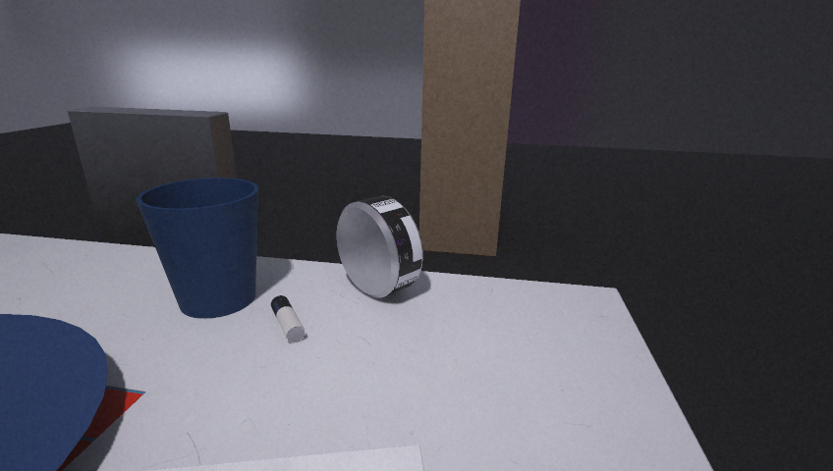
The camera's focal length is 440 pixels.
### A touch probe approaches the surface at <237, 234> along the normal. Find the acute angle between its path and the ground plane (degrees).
8

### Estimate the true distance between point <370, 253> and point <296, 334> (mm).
87

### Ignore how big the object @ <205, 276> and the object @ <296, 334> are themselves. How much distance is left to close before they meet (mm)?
24

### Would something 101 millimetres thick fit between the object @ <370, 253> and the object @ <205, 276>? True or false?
False.

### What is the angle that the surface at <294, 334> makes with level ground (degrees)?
89

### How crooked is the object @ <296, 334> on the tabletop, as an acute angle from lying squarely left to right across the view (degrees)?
61

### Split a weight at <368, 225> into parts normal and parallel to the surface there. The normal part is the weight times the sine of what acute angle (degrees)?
0

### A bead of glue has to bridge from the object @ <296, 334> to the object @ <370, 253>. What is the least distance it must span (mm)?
59

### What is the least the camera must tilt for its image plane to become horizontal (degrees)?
68

